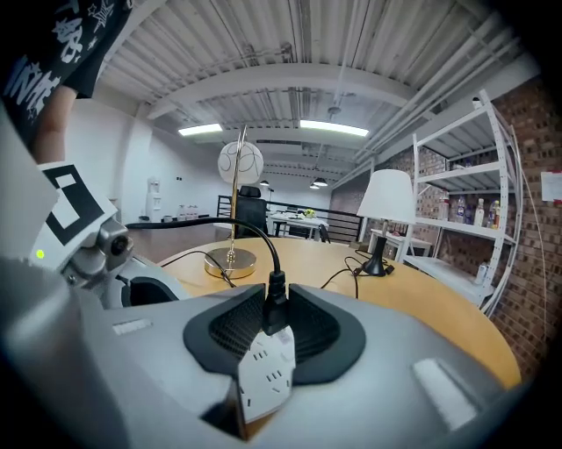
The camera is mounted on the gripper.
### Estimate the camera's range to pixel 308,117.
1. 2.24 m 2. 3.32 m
1

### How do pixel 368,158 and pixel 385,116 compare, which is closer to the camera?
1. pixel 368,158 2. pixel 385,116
2

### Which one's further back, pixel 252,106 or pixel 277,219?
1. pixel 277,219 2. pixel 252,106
2

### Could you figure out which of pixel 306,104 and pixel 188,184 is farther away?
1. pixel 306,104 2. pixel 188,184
2

